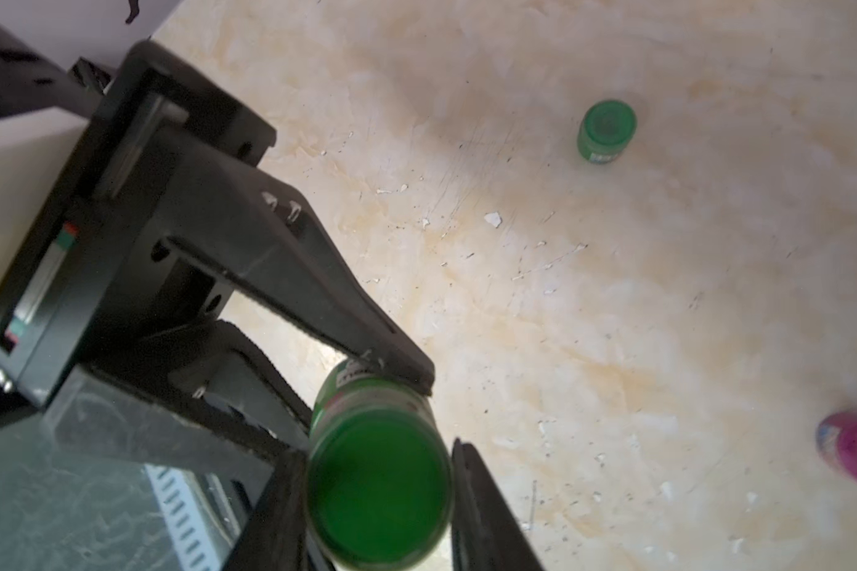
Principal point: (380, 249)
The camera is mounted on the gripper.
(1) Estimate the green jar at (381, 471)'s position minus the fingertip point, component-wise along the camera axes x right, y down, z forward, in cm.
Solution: (0.1, -0.4, -0.7)
